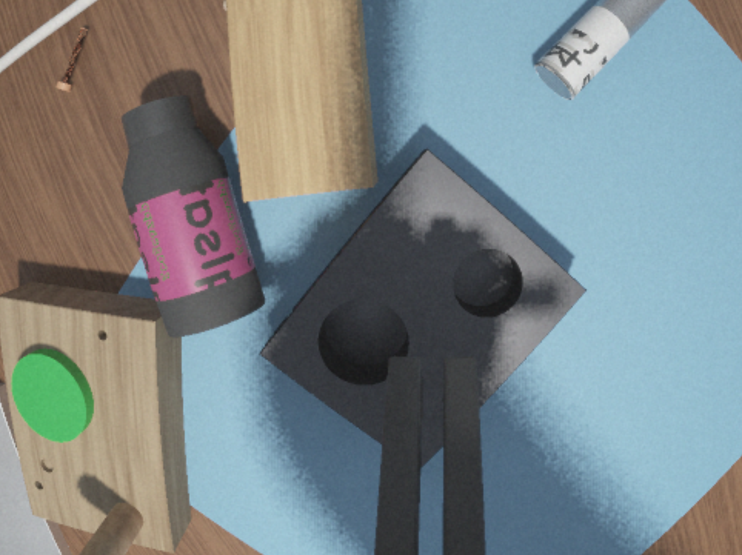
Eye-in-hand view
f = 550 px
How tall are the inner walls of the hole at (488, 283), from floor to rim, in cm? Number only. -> 1.8
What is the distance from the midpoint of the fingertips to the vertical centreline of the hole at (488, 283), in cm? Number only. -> 2.8
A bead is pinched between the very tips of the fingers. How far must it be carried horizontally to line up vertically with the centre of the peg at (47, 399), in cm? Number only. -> 17.1
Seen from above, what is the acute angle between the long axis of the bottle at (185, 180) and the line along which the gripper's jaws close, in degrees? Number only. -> 76
